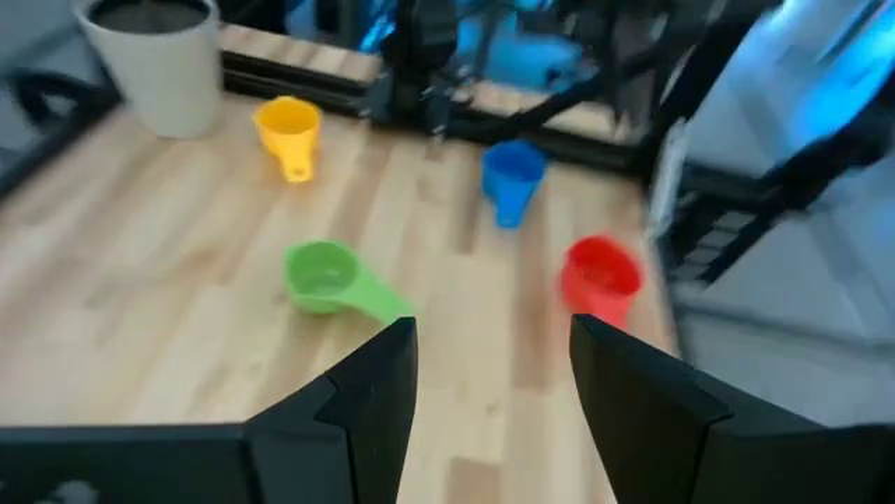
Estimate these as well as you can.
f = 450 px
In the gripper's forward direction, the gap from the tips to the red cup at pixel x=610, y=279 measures 37.9 cm.
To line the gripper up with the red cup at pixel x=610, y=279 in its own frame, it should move 16.8 cm to the right and 14.4 cm down.
